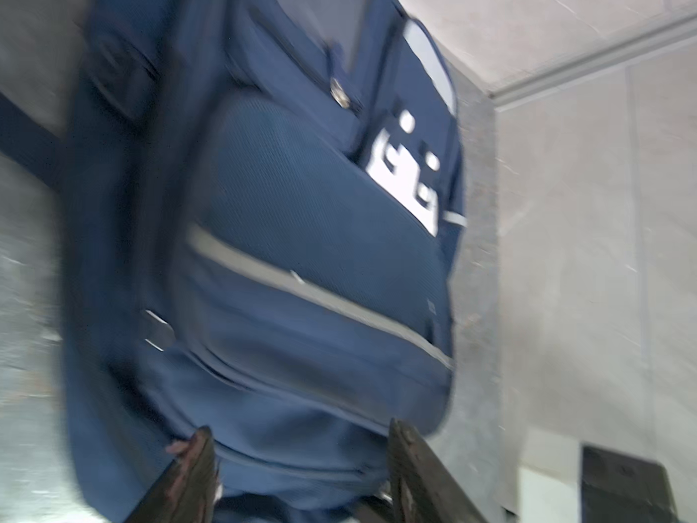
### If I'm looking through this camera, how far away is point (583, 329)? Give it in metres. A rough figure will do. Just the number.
0.61

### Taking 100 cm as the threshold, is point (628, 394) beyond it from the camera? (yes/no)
no

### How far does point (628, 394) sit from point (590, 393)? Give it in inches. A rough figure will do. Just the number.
2

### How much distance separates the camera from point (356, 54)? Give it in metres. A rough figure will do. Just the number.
0.27

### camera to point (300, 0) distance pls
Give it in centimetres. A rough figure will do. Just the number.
22

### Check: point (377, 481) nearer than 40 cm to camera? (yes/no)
yes

